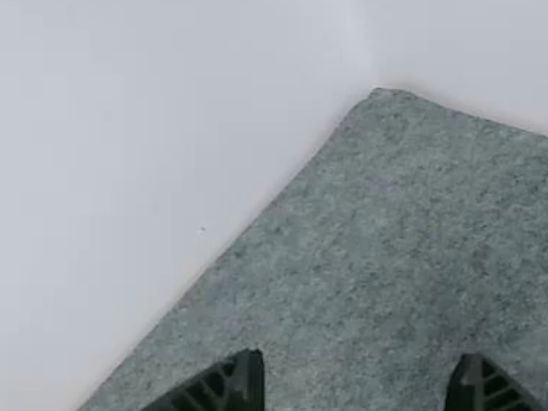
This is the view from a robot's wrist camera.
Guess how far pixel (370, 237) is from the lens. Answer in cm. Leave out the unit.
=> 43.3
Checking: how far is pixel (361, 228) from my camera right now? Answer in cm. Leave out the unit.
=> 44.1
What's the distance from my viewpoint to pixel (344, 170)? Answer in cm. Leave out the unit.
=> 47.9
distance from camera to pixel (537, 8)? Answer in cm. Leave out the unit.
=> 37.9
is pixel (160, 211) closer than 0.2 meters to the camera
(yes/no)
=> No.
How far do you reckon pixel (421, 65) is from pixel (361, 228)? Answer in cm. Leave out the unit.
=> 13.6
